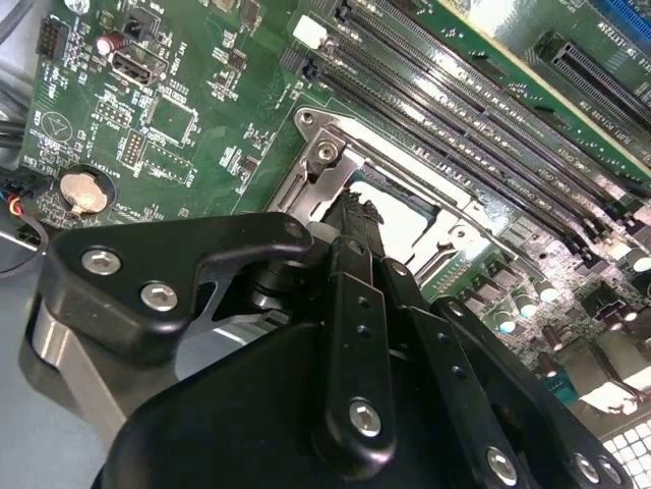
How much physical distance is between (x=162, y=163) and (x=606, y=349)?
235mm

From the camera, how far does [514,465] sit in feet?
0.217

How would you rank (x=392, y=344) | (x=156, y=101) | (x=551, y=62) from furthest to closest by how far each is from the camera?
(x=156, y=101) > (x=551, y=62) > (x=392, y=344)

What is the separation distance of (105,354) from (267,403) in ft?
0.093

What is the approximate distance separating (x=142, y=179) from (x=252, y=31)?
0.079m

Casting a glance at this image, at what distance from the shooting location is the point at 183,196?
7.03 inches

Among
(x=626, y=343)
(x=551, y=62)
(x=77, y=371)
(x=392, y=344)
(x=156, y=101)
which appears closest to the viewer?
(x=77, y=371)

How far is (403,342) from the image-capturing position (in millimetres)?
97

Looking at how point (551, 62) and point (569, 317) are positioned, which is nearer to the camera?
point (551, 62)

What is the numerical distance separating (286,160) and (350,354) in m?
0.109

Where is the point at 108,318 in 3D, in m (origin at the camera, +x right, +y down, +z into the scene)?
(-0.035, 0.012, 0.064)

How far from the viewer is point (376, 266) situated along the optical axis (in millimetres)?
124

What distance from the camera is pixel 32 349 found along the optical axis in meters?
0.074

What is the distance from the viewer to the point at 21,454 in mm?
268

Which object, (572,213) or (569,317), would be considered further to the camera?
(569,317)

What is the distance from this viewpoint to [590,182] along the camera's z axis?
0.531ft

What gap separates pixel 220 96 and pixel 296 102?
29 millimetres

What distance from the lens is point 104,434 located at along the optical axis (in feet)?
0.210

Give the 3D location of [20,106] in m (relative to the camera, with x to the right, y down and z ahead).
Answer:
(-0.130, -0.058, 0.171)

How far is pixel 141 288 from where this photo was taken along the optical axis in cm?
6.9

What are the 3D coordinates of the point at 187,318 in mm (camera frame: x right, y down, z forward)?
(-23, 13, 69)

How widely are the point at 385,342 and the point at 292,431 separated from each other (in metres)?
0.028
